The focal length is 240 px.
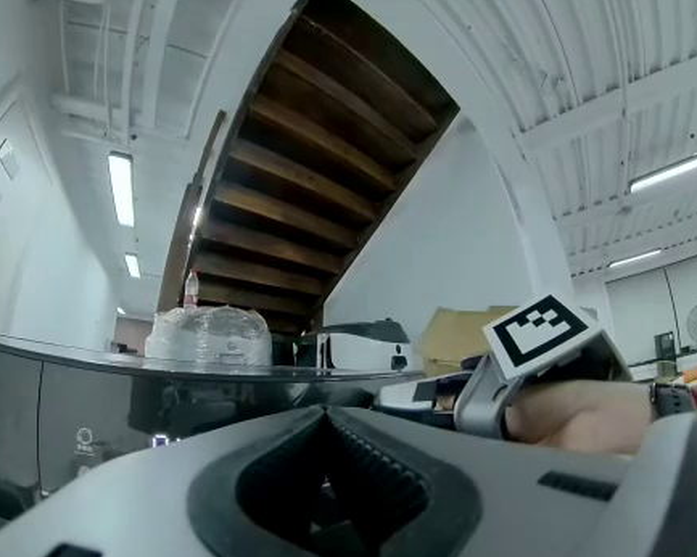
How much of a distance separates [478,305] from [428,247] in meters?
0.506

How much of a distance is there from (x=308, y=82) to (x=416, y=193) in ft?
3.451

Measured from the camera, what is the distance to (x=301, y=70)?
1.037m

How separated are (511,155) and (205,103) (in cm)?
223.5

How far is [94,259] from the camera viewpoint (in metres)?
2.274

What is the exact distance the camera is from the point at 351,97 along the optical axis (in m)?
1.262

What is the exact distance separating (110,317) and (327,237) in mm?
4143

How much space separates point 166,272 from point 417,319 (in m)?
1.796

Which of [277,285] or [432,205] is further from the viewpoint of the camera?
[277,285]

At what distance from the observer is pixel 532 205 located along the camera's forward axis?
190.6 centimetres

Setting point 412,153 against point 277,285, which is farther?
point 277,285

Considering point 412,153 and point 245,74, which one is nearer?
point 245,74

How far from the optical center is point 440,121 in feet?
5.034

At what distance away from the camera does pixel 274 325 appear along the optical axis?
217.1 cm

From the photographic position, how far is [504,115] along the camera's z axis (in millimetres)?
1374

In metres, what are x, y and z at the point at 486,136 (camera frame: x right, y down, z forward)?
(1.018, -1.029, 1.534)

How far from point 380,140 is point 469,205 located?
704 mm

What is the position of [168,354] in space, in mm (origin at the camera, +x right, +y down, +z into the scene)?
(-712, 304, 783)

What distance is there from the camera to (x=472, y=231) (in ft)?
4.645

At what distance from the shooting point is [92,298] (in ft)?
7.629

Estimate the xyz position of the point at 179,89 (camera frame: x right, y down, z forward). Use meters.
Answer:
(-1.103, -1.318, 1.180)
